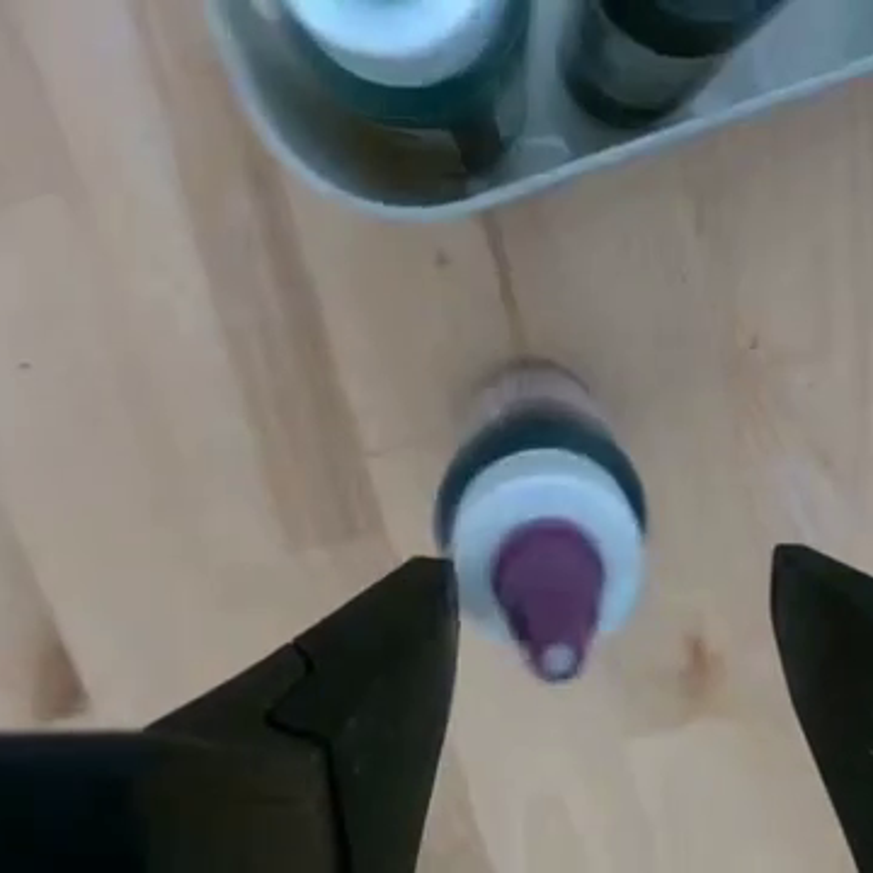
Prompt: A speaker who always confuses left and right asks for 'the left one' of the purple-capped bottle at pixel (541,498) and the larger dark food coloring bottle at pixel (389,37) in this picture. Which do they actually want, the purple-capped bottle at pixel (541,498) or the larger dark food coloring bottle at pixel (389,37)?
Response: the purple-capped bottle

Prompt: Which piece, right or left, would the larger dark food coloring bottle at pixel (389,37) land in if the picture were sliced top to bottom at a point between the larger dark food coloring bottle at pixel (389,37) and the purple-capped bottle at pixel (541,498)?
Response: left

